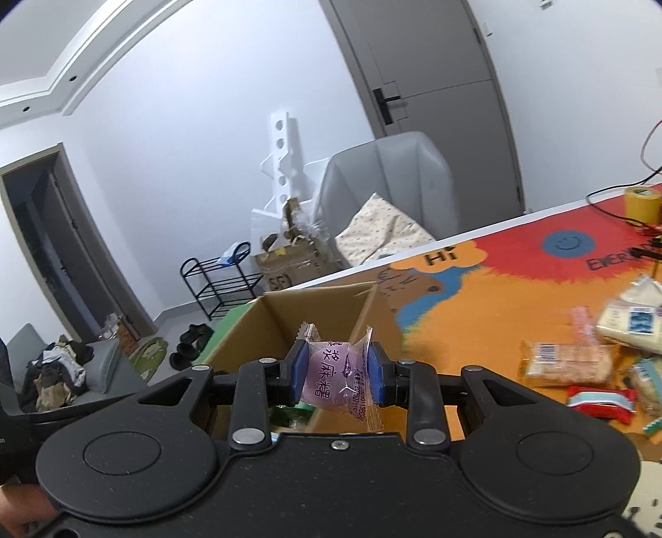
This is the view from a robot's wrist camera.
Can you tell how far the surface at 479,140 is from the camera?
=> about 170 cm
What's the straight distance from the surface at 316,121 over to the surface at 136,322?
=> about 243 cm
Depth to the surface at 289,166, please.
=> about 184 cm
